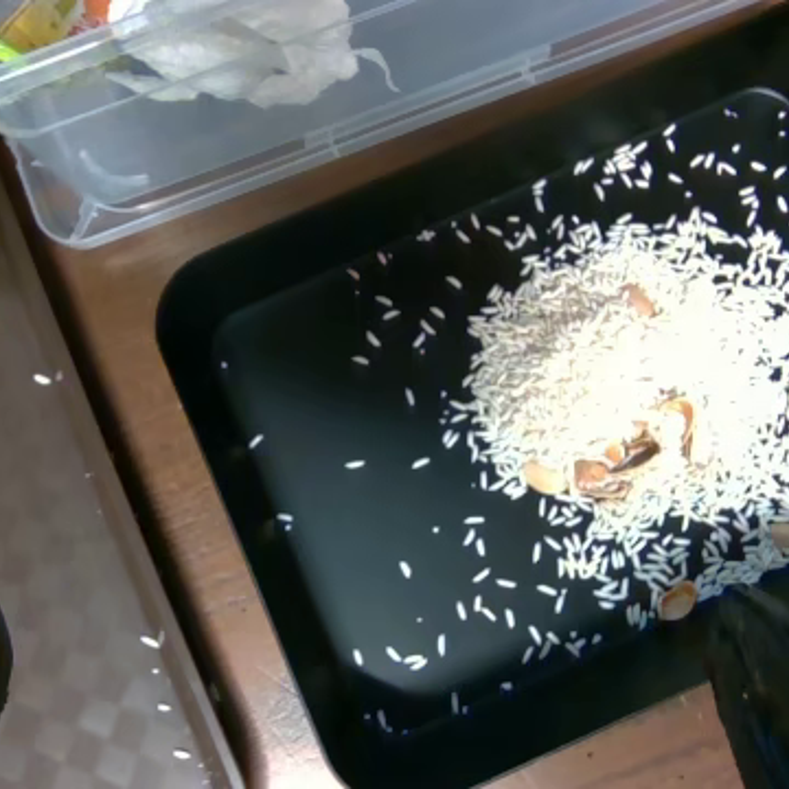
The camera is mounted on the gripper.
Prompt: lateral offset of the black tray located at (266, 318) from the end effector's fingertips. A rough figure will do. Say it as you would aloud.
Response: three centimetres left

Prompt: How far ahead of the fingertips is the black tray, measured along the gripper's pointing direction? A rough figure will do. Say it as you would aloud.
Response: nineteen centimetres

